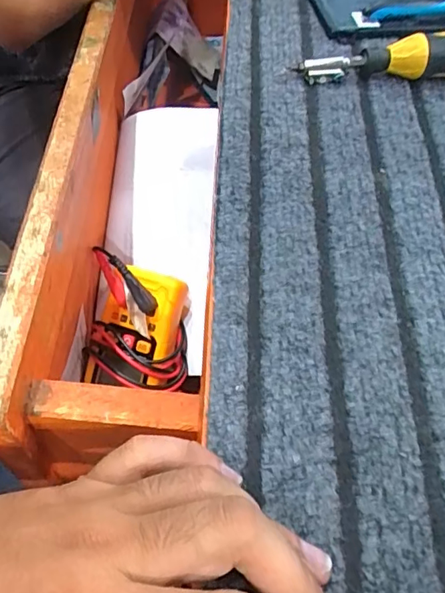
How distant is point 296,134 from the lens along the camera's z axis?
0.301m

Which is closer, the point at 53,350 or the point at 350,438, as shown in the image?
the point at 350,438

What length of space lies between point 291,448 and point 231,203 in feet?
0.423

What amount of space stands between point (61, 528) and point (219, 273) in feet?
0.424

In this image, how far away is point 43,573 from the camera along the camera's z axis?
0.493ft

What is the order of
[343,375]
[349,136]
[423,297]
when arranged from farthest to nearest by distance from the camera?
[349,136]
[423,297]
[343,375]

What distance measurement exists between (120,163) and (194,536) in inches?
12.71

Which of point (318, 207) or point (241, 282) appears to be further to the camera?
point (318, 207)

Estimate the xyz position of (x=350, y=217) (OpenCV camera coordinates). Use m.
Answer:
(0.068, -0.042, 0.273)

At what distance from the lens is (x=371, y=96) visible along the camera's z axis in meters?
0.330

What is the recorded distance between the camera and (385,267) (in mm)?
260

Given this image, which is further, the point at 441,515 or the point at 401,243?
the point at 401,243

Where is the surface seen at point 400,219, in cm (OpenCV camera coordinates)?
(9.5, -4.2, 27.8)

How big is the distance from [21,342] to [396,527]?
0.551 feet

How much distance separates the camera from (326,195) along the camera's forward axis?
279 millimetres

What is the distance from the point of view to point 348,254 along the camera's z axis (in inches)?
10.27

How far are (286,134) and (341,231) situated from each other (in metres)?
0.074

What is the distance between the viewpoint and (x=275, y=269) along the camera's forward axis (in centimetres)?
25.0

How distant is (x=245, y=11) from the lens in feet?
1.194

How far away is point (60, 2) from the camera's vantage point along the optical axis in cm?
33.4

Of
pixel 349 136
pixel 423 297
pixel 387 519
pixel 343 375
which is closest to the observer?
pixel 387 519

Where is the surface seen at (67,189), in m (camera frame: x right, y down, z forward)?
(-0.084, -0.058, 0.266)

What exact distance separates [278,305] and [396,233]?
0.271 ft
